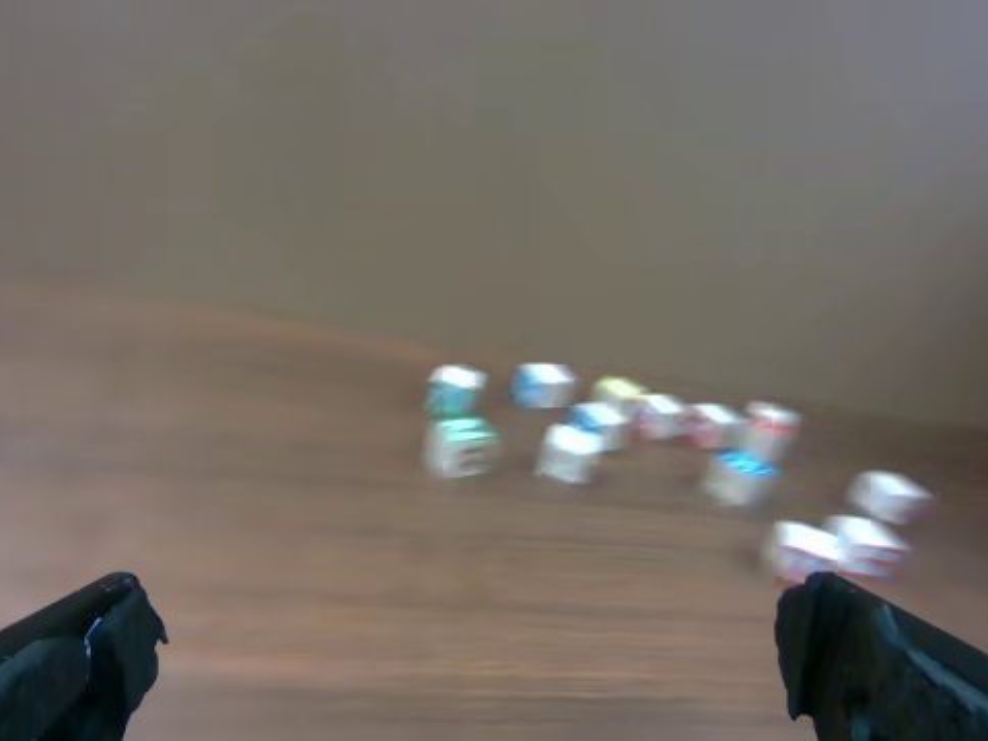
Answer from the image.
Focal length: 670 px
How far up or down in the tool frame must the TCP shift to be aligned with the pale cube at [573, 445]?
down: 18.5 cm

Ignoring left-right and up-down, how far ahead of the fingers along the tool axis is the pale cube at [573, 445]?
roughly 33.6 cm

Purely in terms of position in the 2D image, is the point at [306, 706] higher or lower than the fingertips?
lower

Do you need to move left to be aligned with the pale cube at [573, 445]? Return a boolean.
false

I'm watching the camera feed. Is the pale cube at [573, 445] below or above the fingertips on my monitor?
above

